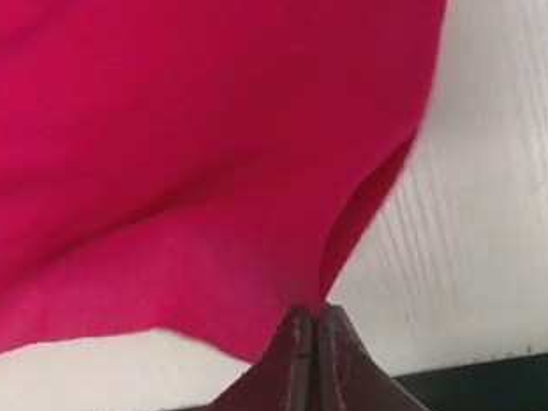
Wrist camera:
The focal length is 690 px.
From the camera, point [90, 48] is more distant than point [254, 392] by 12.3 centimeters.
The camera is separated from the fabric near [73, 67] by 22.1 centimeters.
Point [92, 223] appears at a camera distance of 24.1 centimeters.
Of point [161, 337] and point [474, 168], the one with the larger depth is point [161, 337].
